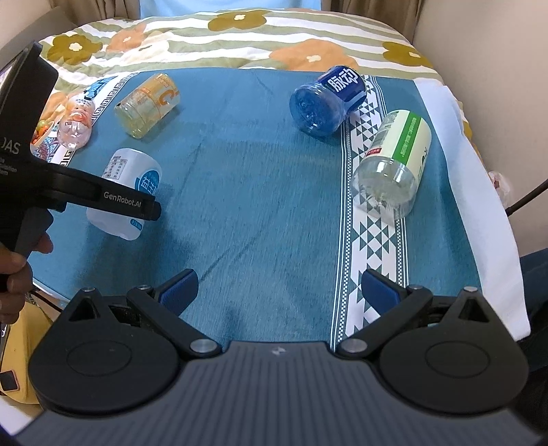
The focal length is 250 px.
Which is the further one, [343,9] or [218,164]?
[343,9]

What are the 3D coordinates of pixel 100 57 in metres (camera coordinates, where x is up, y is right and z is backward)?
(0.732, -0.848, -0.835)

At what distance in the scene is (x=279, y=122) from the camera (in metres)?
0.313

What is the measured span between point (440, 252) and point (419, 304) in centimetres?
19.0

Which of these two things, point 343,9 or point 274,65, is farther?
point 343,9

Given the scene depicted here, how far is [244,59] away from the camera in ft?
2.389

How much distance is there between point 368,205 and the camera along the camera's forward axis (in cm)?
25.4

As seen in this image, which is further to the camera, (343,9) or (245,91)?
(343,9)

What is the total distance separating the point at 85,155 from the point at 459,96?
117.6 cm

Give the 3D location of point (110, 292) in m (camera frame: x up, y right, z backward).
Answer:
(-0.081, -0.166, -0.207)

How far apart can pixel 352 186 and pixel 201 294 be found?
185mm

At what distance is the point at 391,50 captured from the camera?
30.27 inches

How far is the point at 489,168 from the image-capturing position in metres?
0.630

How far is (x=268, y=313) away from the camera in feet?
0.668

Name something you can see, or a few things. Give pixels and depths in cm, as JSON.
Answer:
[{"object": "cup", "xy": [129, 167], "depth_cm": 20.9}]

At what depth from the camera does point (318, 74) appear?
378mm

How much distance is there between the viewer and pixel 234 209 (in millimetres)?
252

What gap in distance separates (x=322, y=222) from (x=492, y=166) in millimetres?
781
